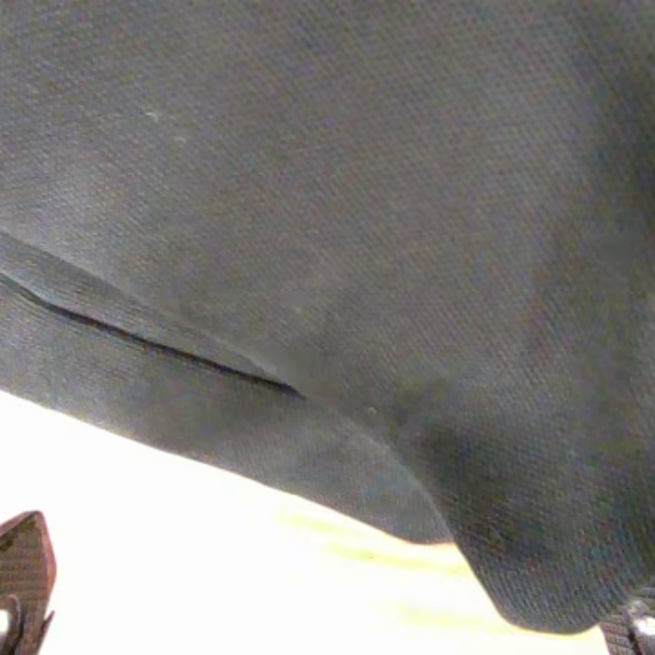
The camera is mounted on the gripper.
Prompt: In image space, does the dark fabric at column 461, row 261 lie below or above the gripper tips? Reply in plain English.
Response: The dark fabric at column 461, row 261 appears above the gripper tips in the image.

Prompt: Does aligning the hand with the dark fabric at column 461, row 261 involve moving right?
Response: Yep

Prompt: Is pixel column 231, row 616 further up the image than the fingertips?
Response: Nope.

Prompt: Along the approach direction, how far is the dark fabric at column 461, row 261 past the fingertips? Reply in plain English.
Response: The dark fabric at column 461, row 261 lies ahead of the gripper tips, along the gripper axis, by 1.0 cm.

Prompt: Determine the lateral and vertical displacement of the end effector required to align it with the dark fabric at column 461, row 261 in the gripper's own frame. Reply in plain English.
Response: Aligning the claw with the dark fabric at column 461, row 261 in the gripper's own frame takes 1.9 cm right and 4.4 cm up.

